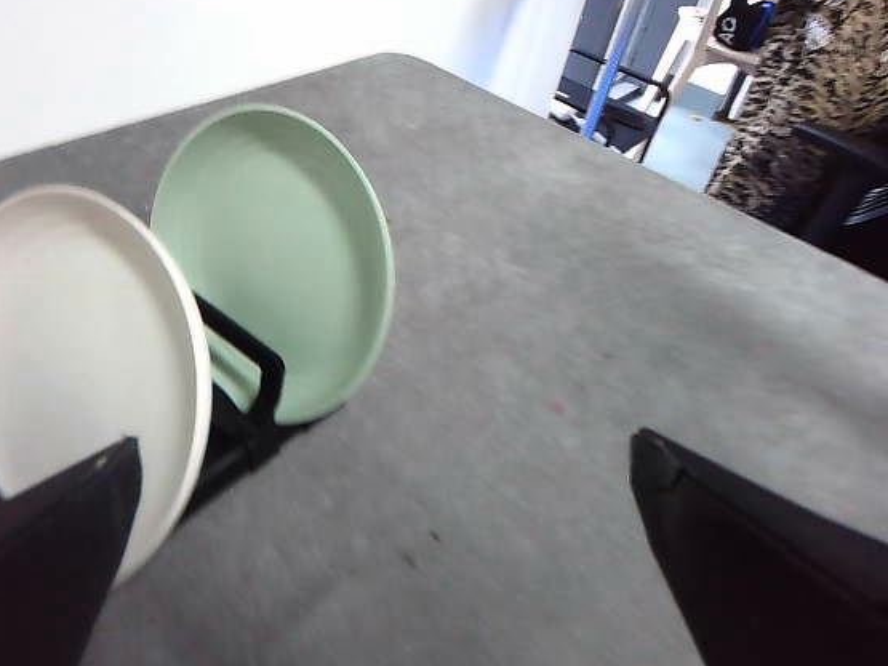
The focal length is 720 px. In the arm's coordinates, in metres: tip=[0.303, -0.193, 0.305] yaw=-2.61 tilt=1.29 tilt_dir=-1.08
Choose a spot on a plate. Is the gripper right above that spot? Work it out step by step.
Plate: at (64, 348)
Where the gripper would land: below the picture
Error right in the picture ≈ -0.158 m
Error up in the picture ≈ 0.232 m
Picture right, in the arm's axes = (cos(yaw), sin(yaw)) = (cos(-2.61), sin(-2.61)) = (-0.862, -0.507)
Picture up, in the arm's axes = (-sin(yaw), cos(yaw)) = (0.507, -0.862)
Move = error right · picture right + error up · picture up = -0.158 · (-0.862, -0.507) + 0.232 · (0.507, -0.862) = (0.254, -0.120) m
Goal = tip + move = (0.303, -0.193) + (0.254, -0.120) = (0.557, -0.313) m
Length of the move = √(0.254² + (-0.120)²) = 0.281 m
Lined up (within 0.02 m)? 0.281 ≥ 0.02, so no
